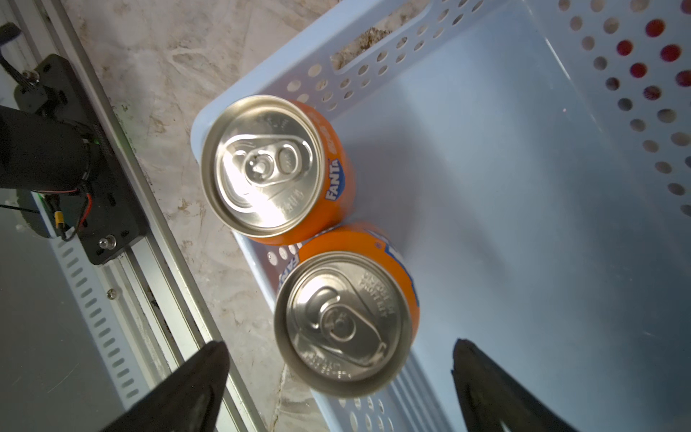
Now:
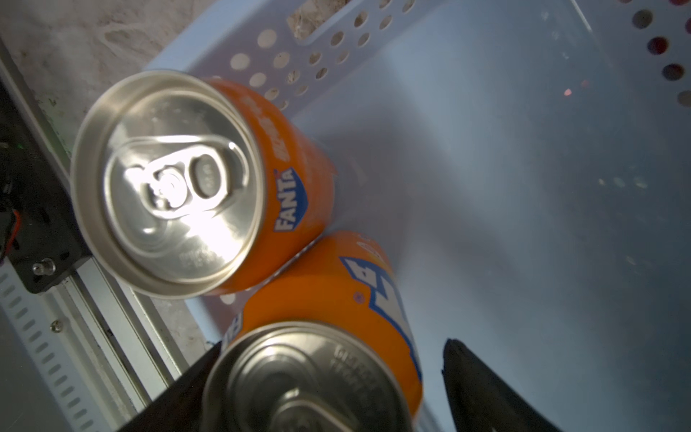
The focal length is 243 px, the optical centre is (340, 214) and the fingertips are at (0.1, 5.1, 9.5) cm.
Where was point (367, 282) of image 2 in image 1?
[383, 240]
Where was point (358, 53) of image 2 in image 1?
[378, 80]
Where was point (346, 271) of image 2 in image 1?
[369, 233]
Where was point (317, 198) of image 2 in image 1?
[349, 183]
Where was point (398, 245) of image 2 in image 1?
[404, 233]
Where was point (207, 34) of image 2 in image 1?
[276, 67]
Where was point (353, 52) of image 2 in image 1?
[374, 79]
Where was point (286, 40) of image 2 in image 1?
[327, 71]
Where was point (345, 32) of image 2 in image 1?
[369, 65]
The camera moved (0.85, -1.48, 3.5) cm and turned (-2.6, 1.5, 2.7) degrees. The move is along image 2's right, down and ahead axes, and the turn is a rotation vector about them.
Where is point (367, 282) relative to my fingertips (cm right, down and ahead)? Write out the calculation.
Same point in image 1: (383, 240)
Lens distortion: small
Corrected for the turn = (383, 240) rotated by (2.6, -1.5, -2.7) degrees = (377, 227)
Parallax in y = 227 − 282 = -55 px
Pixels from centre = 227 − 214 = 13 px
Depth = (focal length × move down − pixels from centre × move ahead) ÷ parallax = (243 × (-1.48) − 13 × 3.5) ÷ (-55) = (-359.64 − 45.5) ÷ (-55) = -405.14 ÷ (-55) = 7.4 cm
Right of the camera ≈ 0.8 cm
Down from the camera ≈ 1.9 cm
Offset = (right, down, depth) − fingertips = (0.8, 1.9, 7.4) − (0.1, 5.1, 9.5) = (0.7, -3.2, -2.1) cm
Is that point where the fingertips would close? no
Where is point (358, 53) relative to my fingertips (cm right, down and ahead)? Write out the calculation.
Same point in image 1: (378, 80)
Lens distortion: small
Corrected for the turn = (378, 80) rotated by (2.6, -1.5, -2.7) degrees = (366, 64)
Parallax in y = 64 − 53 = 11 px
Pixels from centre = 64 − 214 = -150 px
Depth = (focal length × move down − pixels from centre × move ahead) ÷ parallax = (243 × (-1.48) − (-150) × 3.5) ÷ 11 = (-359.64 − (-525)) ÷ 11 = 165.36 ÷ 11 = 15.0 cm
Right of the camera ≈ 1.2 cm
Down from the camera ≈ -9.3 cm
Offset = (right, down, depth) − fingertips = (1.2, -9.3, 15.0) − (0.1, 5.1, 9.5) = (1.1, -14.4, 5.5) cm
Is that point where the fingertips would close? no
